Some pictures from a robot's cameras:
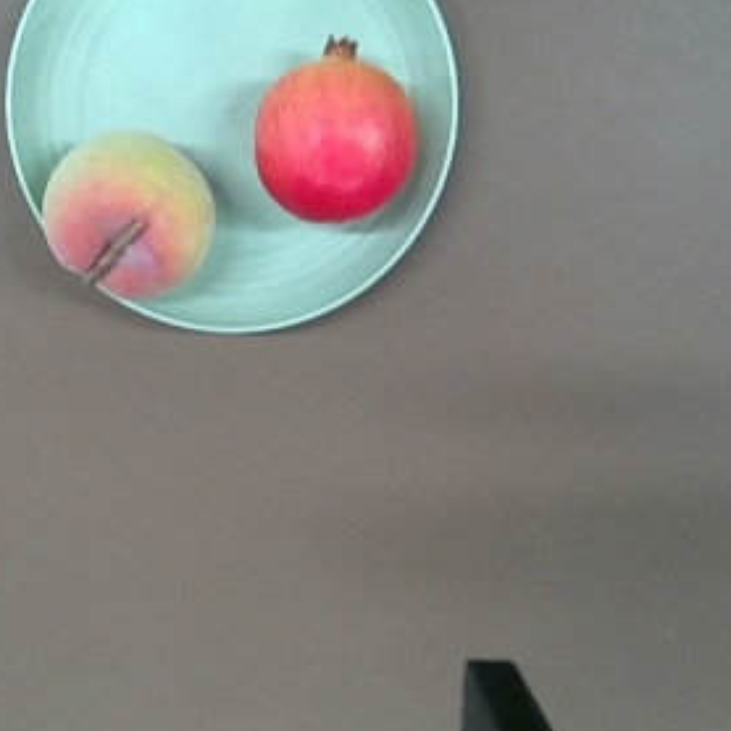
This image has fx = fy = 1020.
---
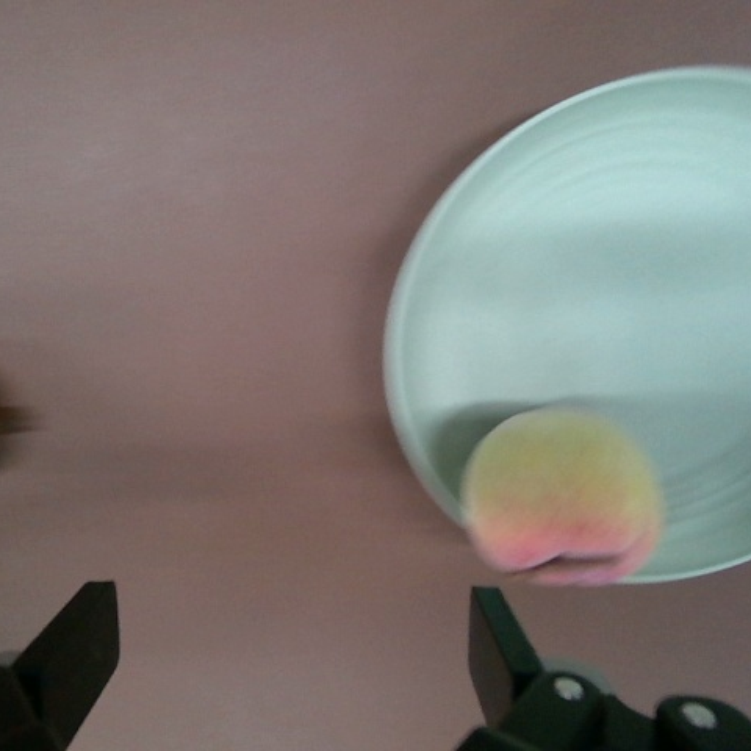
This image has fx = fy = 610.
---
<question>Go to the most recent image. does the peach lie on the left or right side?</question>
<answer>Right</answer>
